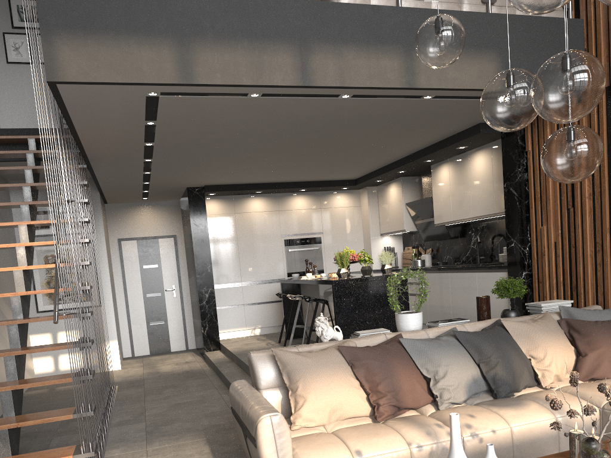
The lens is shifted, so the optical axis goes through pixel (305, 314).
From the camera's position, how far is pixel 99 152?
17.3ft

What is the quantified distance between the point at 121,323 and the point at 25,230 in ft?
13.6

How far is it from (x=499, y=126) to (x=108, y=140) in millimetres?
3860

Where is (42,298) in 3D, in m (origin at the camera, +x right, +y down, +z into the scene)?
(-3.80, -0.22, 7.53)

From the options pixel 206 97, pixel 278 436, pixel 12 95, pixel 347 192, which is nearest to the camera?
pixel 278 436

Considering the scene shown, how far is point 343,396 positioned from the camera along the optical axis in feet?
10.4

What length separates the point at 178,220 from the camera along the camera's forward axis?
9207mm

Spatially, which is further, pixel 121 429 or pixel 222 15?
pixel 121 429

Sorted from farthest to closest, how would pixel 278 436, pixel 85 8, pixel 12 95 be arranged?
pixel 12 95
pixel 85 8
pixel 278 436

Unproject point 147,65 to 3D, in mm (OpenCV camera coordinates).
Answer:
(-1050, -1656, 3475)

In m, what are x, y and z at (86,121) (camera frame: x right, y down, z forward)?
(-1.77, -1.55, 4.21)

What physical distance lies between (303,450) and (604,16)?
4350mm

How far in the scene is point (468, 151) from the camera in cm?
637

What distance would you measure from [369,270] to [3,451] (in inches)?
153

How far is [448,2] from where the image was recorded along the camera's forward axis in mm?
4223

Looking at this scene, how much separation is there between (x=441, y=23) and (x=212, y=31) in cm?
220

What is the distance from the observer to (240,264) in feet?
27.9

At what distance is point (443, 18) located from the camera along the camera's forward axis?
1921 mm

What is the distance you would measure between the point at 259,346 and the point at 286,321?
0.54m

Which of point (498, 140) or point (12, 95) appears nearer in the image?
point (498, 140)

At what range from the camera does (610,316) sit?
3901 millimetres

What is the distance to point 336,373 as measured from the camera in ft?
10.6
